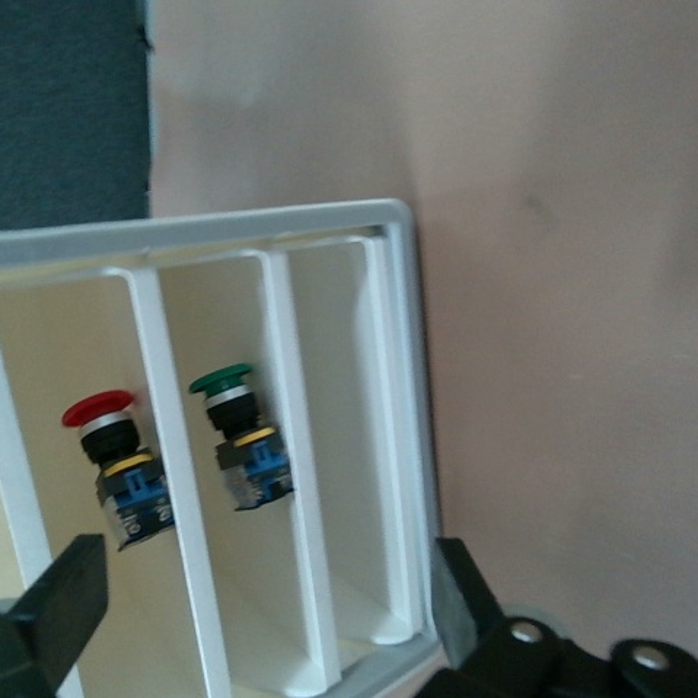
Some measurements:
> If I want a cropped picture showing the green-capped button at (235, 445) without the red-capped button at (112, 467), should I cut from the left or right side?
left
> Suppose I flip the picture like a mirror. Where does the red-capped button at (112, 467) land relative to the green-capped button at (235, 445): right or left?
right
